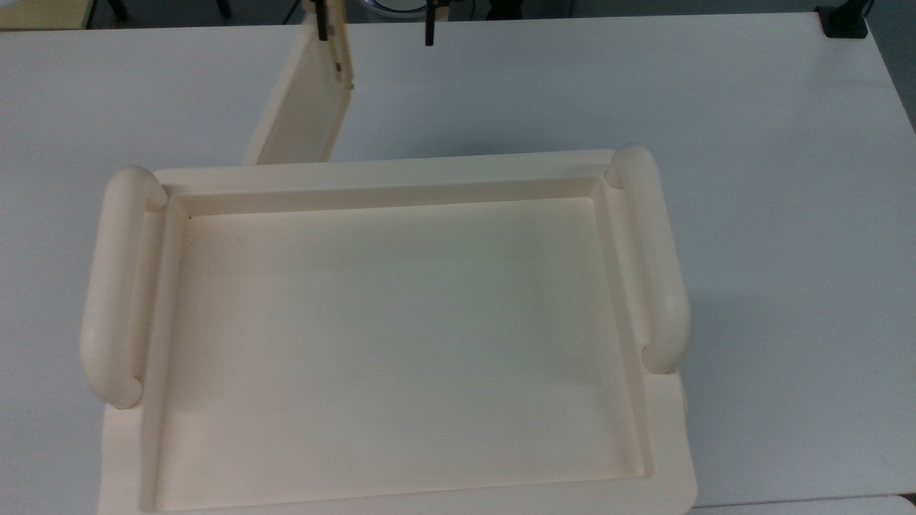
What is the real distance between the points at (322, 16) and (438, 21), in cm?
9.9
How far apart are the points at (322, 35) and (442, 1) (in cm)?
10.9
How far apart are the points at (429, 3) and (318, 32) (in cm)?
10.1
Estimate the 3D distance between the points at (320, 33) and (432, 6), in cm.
10.2
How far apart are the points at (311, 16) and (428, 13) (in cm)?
10.0
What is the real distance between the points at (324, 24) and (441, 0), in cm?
10.5
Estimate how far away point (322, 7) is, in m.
0.540
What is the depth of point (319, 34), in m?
0.557
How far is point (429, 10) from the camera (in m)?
0.542
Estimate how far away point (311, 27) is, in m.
0.555
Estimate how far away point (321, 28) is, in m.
0.552
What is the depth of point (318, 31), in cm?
55.4
